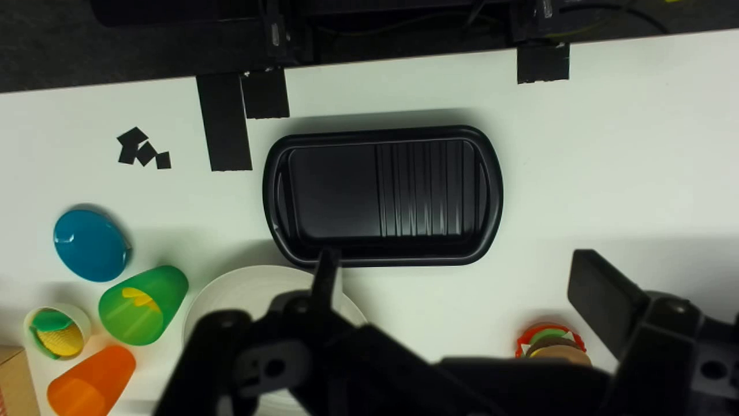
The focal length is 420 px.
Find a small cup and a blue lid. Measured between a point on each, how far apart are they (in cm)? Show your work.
Small cup: pixel (58, 330), depth ~ 52.7 cm
Blue lid: pixel (92, 245), depth ~ 53.4 cm
Offset across the image ~ 11.1 cm
Depth offset = 53.4 - 52.7 = 0.7 cm
Straight-line distance = sqrt(offset across the image**2 + depth offset**2) = sqrt(11.1**2 + 0.7**2) = 11.1 cm
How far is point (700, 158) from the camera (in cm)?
43.3
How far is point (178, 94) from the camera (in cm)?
47.0
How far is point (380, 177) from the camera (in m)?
0.47
